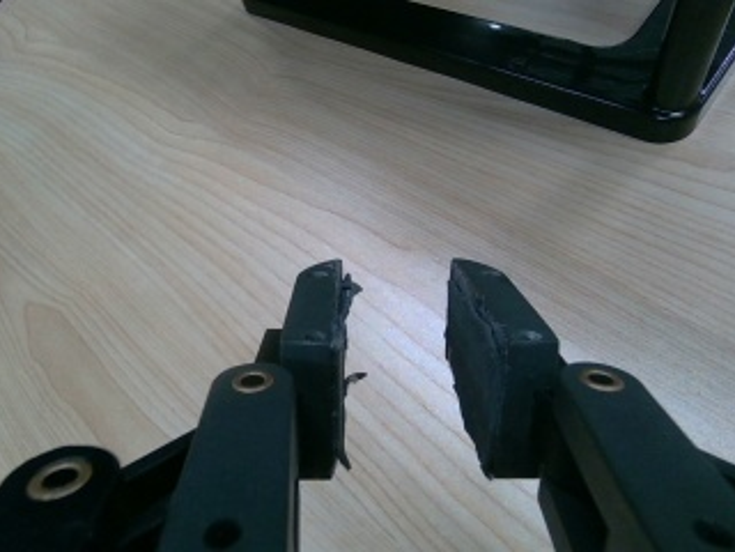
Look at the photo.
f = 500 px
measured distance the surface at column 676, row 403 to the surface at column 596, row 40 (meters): 0.165
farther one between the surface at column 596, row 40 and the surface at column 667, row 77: surface at column 596, row 40
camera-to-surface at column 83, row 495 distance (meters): 0.055
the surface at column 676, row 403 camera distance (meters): 0.154
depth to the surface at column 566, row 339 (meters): 0.171
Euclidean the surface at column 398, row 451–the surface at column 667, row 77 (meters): 0.159
